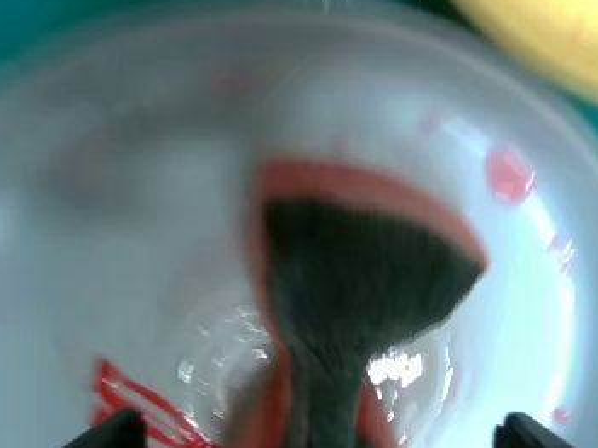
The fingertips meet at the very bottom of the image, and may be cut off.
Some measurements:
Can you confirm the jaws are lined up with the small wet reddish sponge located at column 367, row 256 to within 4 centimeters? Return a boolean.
True
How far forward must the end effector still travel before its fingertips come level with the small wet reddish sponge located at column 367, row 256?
I'd say 3.2 centimeters.
